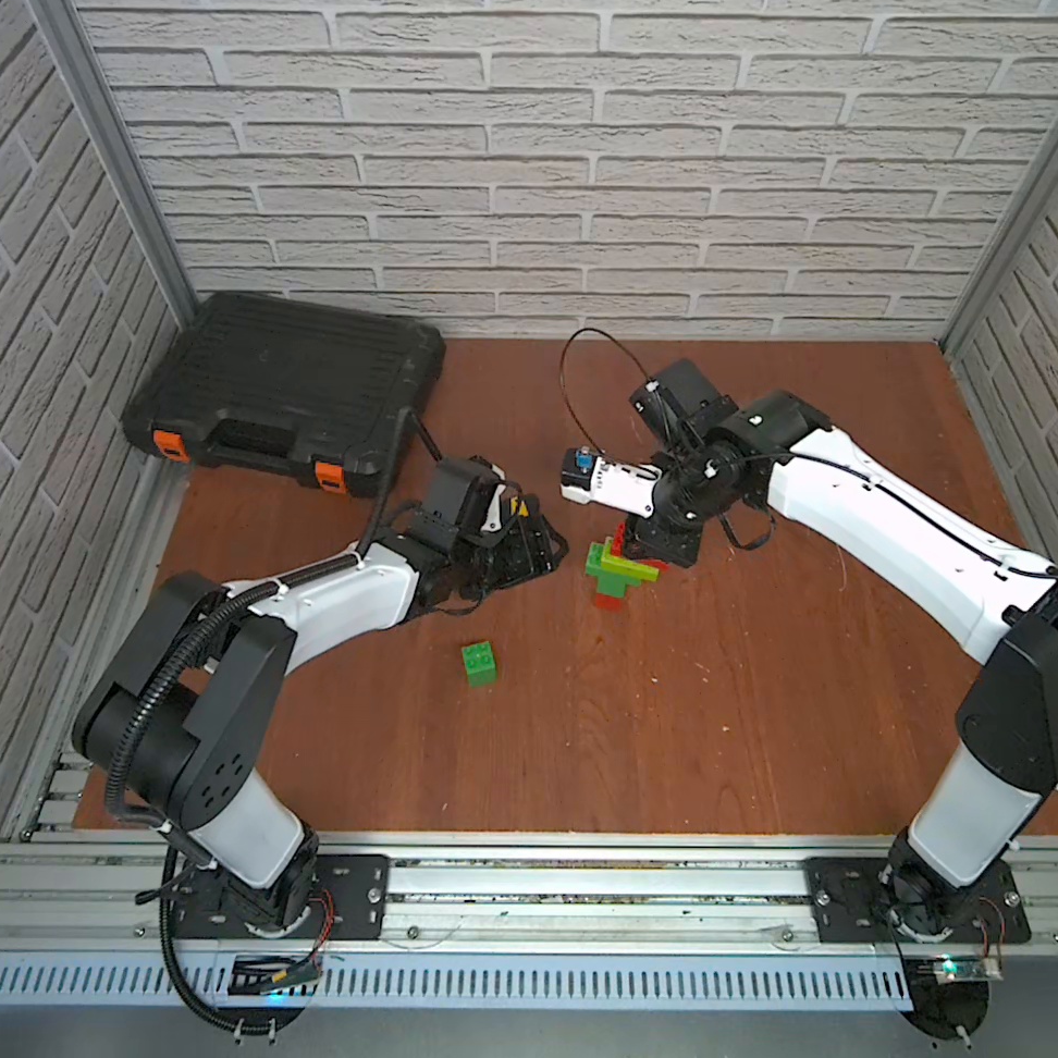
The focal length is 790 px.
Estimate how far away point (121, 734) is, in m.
0.462
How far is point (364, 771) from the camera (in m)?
0.835
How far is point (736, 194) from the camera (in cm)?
107.9
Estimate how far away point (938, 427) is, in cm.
112.6
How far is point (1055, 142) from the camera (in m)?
0.992
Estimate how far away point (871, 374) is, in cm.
122.1
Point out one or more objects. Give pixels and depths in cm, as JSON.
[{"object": "green square lego brick", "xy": [479, 659], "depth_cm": 87.4}, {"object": "black plastic tool case", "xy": [323, 396], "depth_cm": 107.5}]
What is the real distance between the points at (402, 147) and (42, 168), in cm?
40.7
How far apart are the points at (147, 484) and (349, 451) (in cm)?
33.3
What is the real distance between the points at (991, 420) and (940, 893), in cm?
73.9
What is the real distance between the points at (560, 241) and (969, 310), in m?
0.632
